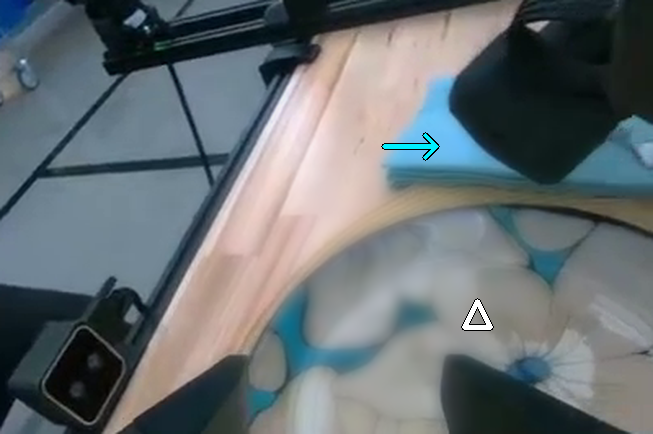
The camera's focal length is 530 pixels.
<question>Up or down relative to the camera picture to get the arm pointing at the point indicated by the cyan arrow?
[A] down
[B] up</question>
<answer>[B] up</answer>
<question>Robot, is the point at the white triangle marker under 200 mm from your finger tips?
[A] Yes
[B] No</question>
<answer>[A] Yes</answer>
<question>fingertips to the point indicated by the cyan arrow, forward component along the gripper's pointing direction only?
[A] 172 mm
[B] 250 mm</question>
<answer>[B] 250 mm</answer>
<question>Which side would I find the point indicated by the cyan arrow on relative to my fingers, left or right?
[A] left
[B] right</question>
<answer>[B] right</answer>
